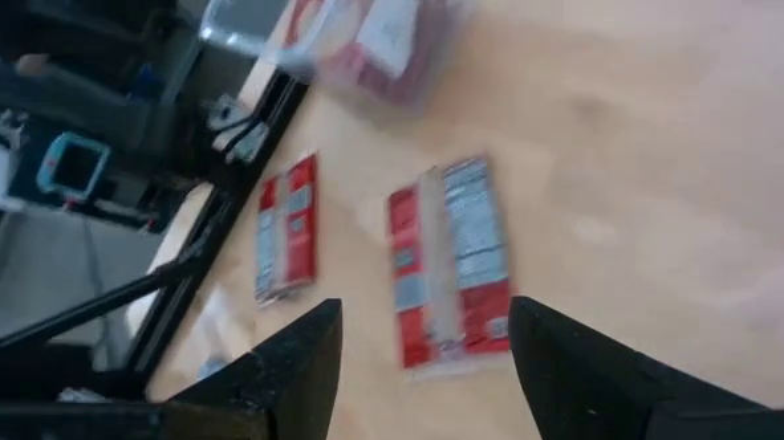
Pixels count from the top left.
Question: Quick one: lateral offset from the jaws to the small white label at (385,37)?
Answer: Left 0.9 centimetres.

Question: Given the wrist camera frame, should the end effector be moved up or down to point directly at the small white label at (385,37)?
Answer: Up.

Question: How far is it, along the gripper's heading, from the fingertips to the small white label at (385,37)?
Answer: 29.6 centimetres.

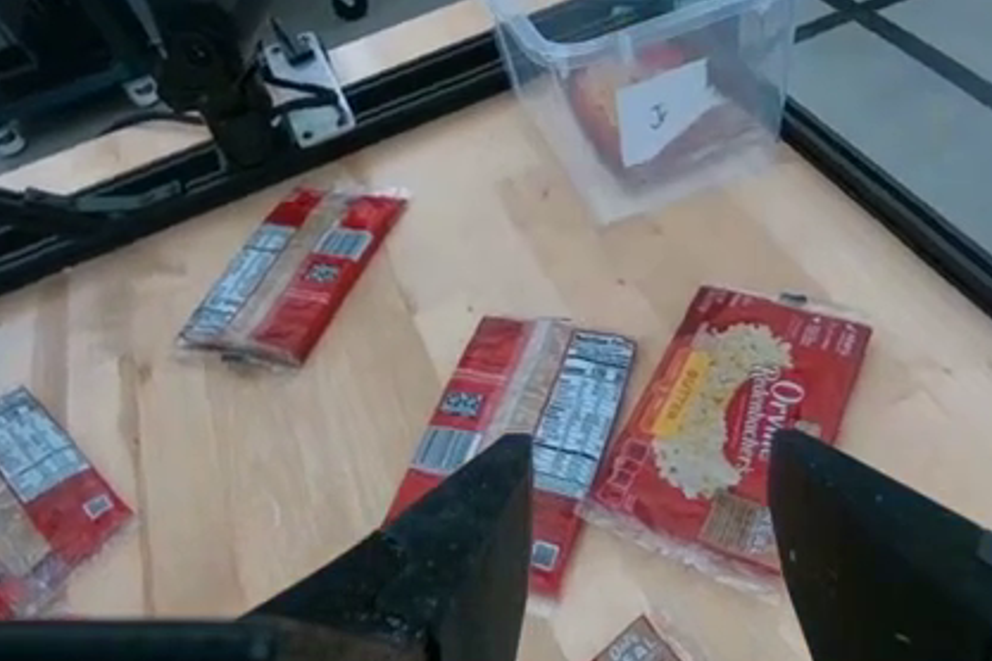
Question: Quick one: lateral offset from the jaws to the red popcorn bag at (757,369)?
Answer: Right 9.1 centimetres.

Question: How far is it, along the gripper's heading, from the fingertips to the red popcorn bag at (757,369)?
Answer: 29.7 centimetres.

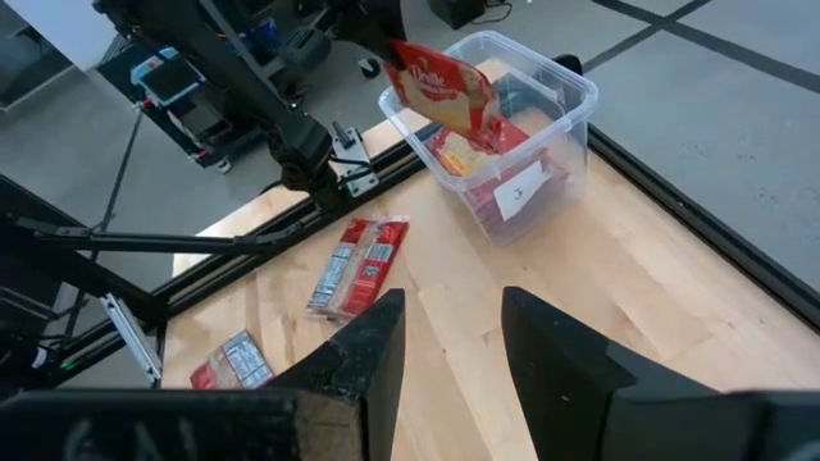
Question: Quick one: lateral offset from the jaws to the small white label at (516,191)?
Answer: Right 10.5 centimetres.

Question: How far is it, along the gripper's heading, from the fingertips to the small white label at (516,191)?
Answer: 35.0 centimetres.

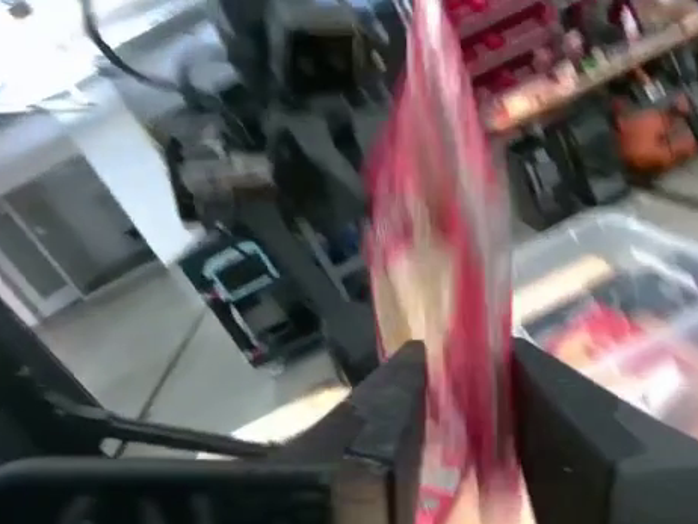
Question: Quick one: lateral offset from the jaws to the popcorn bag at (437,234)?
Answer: Left 0.5 centimetres.

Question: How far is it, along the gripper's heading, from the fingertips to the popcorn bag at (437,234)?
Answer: 0.8 centimetres.

